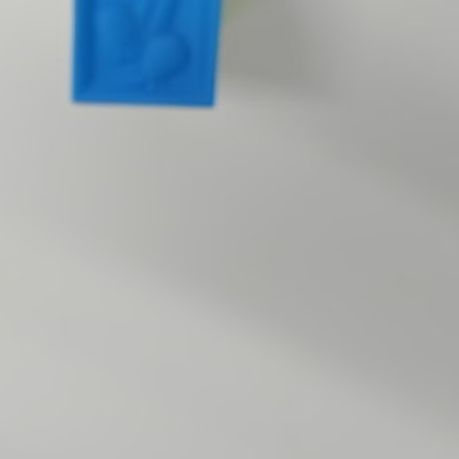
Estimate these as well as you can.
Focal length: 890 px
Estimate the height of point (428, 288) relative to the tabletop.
0.000m.
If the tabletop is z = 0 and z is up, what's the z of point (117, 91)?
0.104m.
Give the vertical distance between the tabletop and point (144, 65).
0.102m.
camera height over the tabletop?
0.413m.
